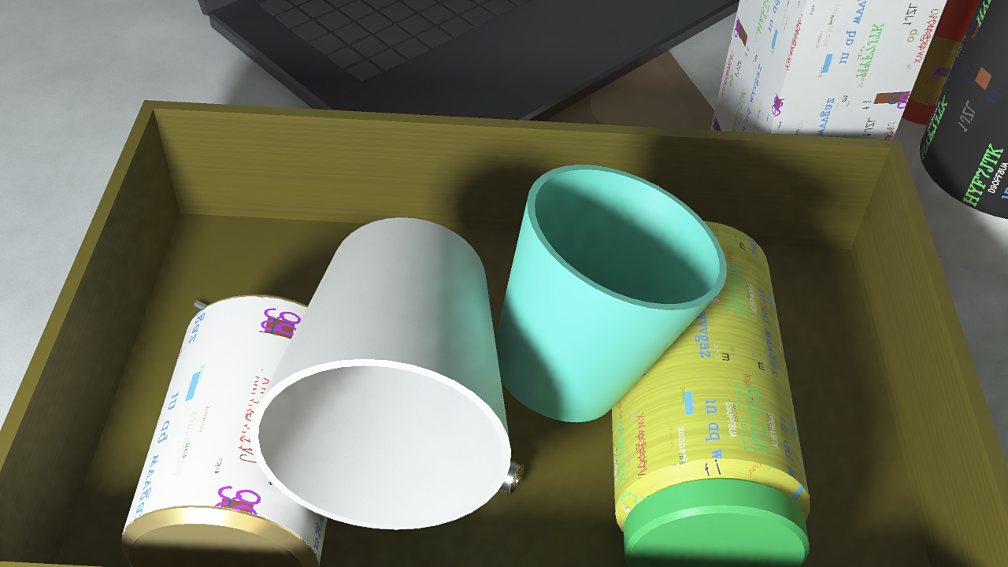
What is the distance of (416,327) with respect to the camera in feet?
1.20

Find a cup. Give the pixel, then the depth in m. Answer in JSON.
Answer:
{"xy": [388, 416], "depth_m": 0.436}

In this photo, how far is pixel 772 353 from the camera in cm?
44.8

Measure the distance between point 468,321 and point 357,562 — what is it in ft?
0.43

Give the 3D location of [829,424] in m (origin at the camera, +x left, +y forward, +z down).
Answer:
(-0.154, 0.505, 0.067)

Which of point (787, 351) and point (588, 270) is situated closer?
point (588, 270)

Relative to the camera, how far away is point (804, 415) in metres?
0.51

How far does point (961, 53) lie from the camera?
53.8 centimetres

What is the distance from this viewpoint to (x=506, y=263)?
0.57 m

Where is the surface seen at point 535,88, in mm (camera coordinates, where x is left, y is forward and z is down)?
(-19, 659, -120)

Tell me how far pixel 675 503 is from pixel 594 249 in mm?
112

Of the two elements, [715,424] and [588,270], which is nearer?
[715,424]

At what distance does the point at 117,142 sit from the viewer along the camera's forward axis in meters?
0.63

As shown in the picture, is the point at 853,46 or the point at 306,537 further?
the point at 853,46

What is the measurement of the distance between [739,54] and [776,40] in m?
0.05

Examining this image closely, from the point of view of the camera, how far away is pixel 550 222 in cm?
43.1

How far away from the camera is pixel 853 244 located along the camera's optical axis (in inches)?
22.89

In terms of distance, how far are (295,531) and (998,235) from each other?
1.292ft
